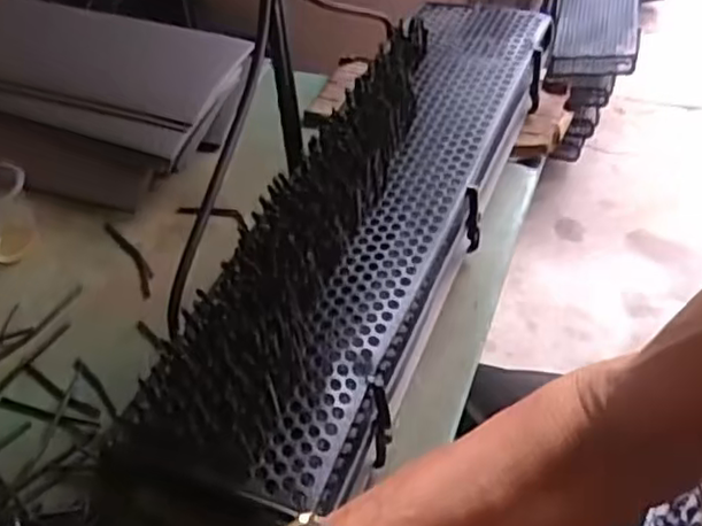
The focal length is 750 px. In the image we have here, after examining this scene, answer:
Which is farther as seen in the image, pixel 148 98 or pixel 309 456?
pixel 148 98

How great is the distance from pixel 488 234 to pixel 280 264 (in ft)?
0.837

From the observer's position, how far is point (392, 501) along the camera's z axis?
0.351 meters

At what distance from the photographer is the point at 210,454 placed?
1.388 feet

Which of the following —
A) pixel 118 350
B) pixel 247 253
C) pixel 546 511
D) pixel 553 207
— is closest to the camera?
pixel 546 511

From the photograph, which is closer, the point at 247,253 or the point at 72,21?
the point at 247,253

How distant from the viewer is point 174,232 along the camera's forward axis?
72.4cm

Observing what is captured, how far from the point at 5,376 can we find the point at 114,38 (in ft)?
1.498

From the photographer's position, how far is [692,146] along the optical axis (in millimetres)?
1722

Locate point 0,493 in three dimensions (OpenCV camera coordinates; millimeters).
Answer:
(-254, 167, 530)

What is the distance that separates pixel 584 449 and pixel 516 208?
40.3 centimetres

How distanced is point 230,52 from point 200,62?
5.0 centimetres

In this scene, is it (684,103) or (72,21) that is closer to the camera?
(72,21)

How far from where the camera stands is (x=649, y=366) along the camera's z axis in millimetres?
329

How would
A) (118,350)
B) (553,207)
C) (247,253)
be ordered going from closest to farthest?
(247,253) → (118,350) → (553,207)

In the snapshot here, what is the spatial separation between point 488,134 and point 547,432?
0.355 m

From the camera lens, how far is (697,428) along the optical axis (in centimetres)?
33.7

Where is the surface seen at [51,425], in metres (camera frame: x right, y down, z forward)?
(-0.233, 0.126, 0.570)

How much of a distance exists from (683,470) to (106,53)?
785 millimetres

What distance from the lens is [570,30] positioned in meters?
1.499

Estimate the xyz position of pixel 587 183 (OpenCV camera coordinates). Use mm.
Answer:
(495, -166, 1598)

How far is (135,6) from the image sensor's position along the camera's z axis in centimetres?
151.8

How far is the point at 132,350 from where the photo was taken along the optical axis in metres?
0.626
